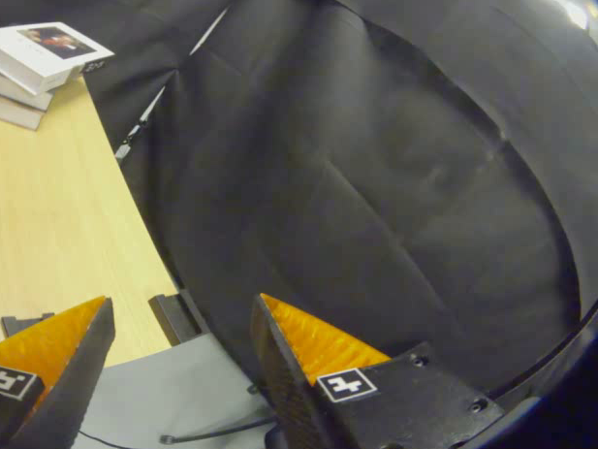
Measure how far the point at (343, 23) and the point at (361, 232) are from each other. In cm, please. 71.7 centimeters
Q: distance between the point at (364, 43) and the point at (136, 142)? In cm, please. 98.7 centimeters
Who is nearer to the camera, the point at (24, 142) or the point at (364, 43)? the point at (24, 142)
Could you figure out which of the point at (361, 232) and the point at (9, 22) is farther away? the point at (361, 232)
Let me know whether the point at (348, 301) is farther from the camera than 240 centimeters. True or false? false
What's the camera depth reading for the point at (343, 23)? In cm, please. 80.5 centimeters
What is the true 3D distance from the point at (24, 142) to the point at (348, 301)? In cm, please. 103.5 centimeters
